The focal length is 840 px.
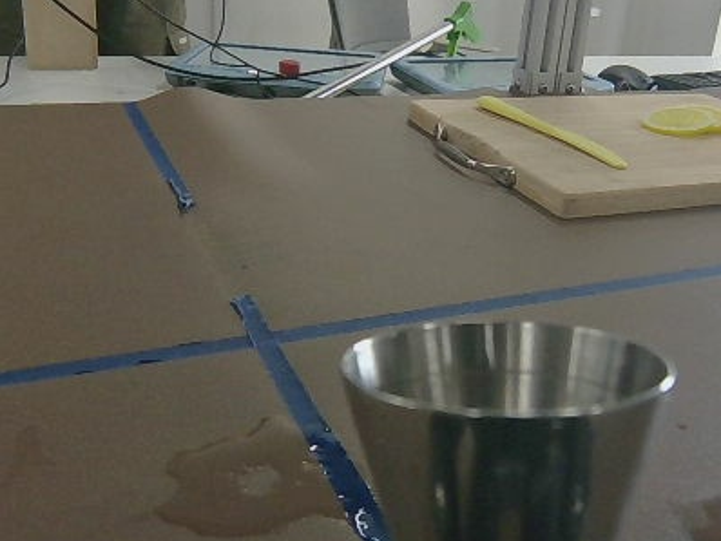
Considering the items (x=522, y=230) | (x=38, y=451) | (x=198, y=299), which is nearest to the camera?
(x=38, y=451)

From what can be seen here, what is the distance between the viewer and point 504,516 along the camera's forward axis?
14.9 cm

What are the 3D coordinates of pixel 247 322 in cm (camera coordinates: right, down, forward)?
(-4.9, 2.3, 37.7)

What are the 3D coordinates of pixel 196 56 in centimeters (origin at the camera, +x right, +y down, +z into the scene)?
(-23.8, -31.2, 123.6)

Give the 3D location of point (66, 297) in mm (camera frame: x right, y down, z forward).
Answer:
(-130, 12, 389)

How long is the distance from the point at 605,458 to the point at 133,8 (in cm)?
158.8

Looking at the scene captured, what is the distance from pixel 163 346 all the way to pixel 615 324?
0.203 meters

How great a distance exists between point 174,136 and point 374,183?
0.164 metres

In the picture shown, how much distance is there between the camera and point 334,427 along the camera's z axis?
1.017 ft

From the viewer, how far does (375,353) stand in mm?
187

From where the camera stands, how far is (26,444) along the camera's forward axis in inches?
11.58

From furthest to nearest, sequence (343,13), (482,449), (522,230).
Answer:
1. (343,13)
2. (522,230)
3. (482,449)

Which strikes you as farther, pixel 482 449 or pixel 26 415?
pixel 26 415

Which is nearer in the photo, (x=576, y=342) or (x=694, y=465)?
(x=576, y=342)

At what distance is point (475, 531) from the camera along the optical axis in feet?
0.497

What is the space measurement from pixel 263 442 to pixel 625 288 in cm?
21.9

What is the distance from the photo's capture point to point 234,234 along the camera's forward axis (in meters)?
0.466

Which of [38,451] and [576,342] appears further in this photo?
[38,451]

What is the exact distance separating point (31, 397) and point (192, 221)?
6.97 inches

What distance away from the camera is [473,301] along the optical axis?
16.03 inches

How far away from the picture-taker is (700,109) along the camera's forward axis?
0.690 metres

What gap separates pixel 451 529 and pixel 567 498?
0.022 metres

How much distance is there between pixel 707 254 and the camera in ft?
1.560
